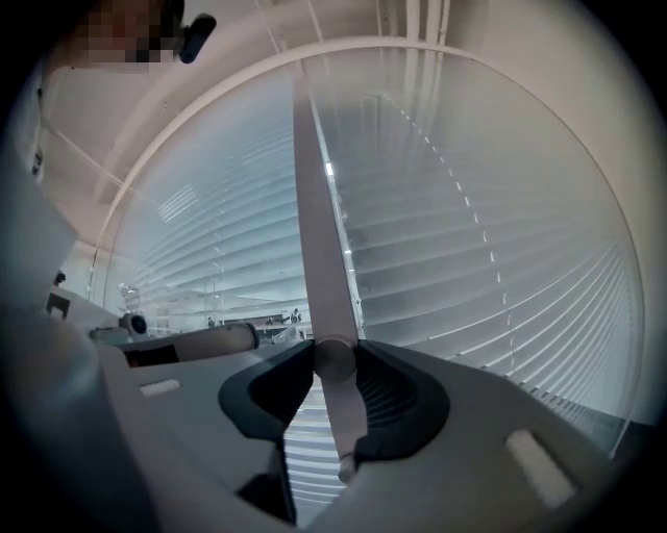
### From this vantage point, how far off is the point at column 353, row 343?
100 millimeters

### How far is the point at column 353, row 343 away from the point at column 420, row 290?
86 millimeters

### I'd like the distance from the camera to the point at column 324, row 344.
98 millimeters

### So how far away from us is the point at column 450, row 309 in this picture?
131 millimeters

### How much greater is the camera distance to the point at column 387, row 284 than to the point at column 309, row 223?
31 millimeters

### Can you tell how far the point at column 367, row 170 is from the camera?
187 millimeters

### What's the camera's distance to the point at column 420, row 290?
141 millimeters

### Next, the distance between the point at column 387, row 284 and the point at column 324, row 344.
83 millimeters

